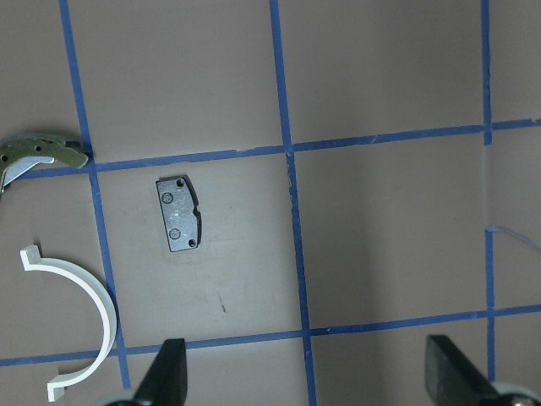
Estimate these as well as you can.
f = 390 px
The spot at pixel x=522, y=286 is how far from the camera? 0.502 m.
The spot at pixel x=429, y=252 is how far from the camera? 0.493 m.
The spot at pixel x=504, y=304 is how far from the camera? 0.505 m.
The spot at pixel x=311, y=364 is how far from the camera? 0.512 m.
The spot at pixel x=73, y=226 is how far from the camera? 0.480 m.
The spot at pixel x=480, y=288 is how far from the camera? 0.501 m.
